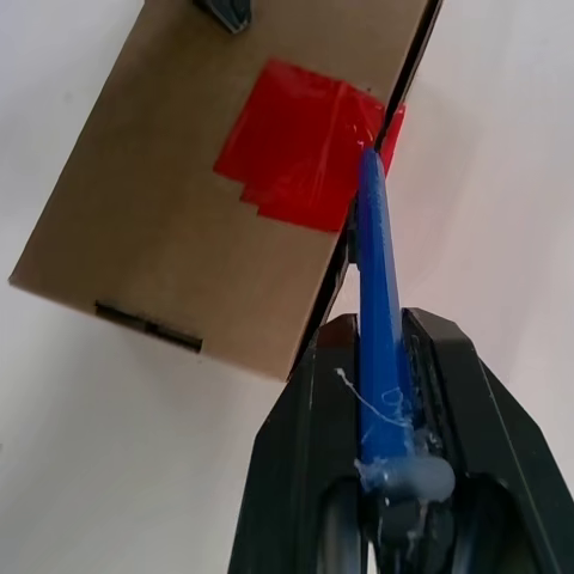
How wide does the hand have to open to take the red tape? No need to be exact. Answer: 4 cm
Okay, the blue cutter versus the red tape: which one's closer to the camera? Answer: the blue cutter
